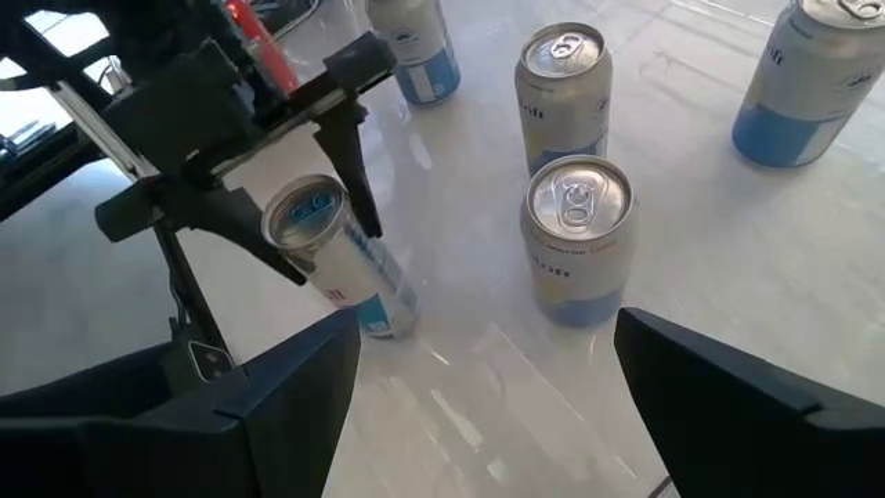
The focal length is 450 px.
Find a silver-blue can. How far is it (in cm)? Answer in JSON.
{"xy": [407, 20], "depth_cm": 38.6}
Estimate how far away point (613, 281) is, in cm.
26.4
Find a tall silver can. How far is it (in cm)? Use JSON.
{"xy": [563, 67], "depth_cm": 28.8}
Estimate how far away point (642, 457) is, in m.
0.282
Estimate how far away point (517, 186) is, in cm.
40.3
